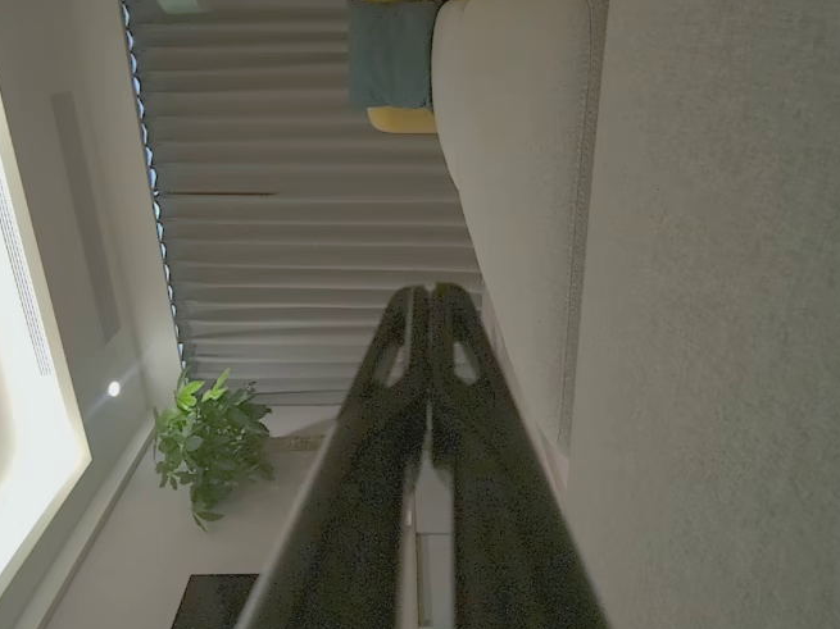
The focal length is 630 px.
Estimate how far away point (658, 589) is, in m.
0.30
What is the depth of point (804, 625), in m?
0.19
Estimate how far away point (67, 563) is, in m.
3.25
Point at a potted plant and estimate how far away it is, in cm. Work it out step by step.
Pixel: (210, 440)
Opposite edges: (160, 478), (258, 401)
Span in pixels = √((258 − 160)² + (478 − 401)²) = 125 px
Real span ≈ 70.7 cm
Distance = focal length × real span ÷ span in pixels = 630 × 70.7 ÷ 125 = 356.3 cm
